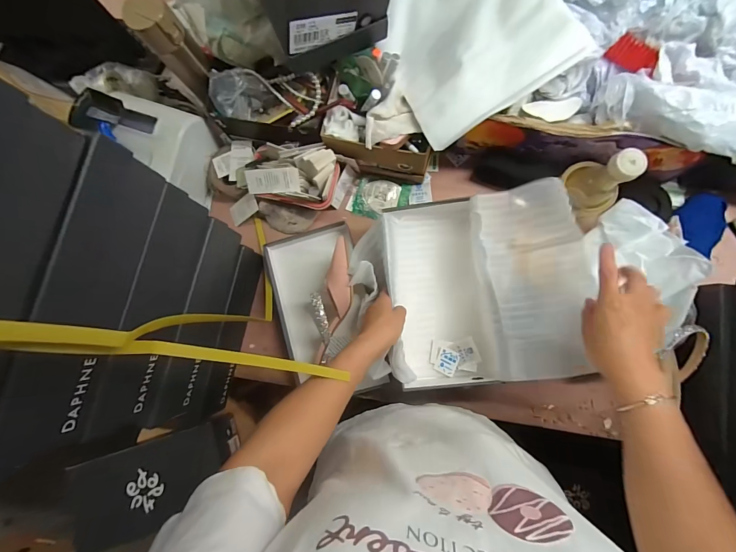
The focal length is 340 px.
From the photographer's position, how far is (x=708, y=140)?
43.0 centimetres

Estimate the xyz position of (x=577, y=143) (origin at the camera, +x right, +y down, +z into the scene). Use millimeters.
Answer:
(323, -205, 521)

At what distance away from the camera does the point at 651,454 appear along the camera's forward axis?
1.102 feet

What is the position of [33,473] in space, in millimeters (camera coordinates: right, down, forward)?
(-1180, 697, 1191)

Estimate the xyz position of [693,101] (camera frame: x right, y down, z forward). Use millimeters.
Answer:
(412, -221, 427)

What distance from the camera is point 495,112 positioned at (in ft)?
1.59

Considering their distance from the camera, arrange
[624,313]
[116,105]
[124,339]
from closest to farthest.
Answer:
[124,339] < [624,313] < [116,105]

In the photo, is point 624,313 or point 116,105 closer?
point 624,313

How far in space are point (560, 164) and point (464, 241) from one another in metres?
0.21

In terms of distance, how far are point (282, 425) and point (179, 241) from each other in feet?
0.87

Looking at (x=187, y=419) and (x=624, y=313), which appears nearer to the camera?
(x=624, y=313)

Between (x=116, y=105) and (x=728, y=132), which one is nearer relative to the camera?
(x=728, y=132)

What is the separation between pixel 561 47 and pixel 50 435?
2.394 feet

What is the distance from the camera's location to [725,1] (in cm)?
44.5

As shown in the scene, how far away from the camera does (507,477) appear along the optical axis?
289 mm

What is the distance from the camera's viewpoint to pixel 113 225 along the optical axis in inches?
13.34

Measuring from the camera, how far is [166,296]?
431 millimetres

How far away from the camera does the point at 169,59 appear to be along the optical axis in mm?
547

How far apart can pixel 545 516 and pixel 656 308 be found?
28.8cm

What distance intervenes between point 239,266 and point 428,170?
15.55 inches

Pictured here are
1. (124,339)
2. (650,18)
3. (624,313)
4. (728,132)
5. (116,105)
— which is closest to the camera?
(124,339)

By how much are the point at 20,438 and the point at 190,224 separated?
0.874 ft

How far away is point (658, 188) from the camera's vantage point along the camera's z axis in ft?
1.92
